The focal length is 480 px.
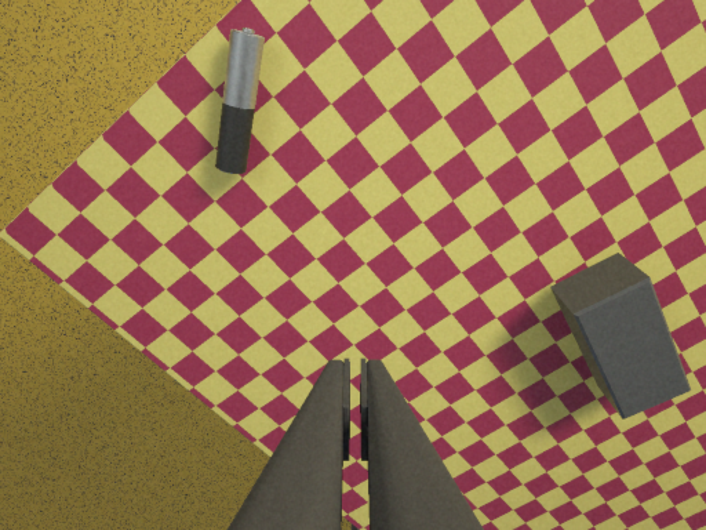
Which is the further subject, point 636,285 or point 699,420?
point 699,420

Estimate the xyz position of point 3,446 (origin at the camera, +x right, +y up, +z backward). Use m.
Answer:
(-0.835, -0.433, -1.151)

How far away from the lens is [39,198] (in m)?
0.176

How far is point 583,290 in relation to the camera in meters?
0.185

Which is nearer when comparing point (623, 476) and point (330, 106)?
point (330, 106)

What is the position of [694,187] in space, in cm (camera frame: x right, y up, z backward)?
(12.9, 2.9, -18.2)

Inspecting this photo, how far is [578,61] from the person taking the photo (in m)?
0.161

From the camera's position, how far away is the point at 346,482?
0.245 m

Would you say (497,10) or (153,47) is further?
(153,47)

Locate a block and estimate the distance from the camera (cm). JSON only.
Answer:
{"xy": [622, 334], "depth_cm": 18.2}

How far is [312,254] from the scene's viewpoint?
18.9 centimetres

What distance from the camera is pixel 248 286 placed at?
19.4 centimetres

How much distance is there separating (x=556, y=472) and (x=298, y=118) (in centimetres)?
21.5

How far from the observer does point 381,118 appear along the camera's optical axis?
0.549 feet

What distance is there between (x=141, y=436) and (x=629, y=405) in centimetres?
119.2

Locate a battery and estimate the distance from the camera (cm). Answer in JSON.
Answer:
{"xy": [239, 100], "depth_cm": 15.3}

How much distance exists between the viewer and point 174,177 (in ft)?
0.570

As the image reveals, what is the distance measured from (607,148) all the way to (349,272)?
106mm

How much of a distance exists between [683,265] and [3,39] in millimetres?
976
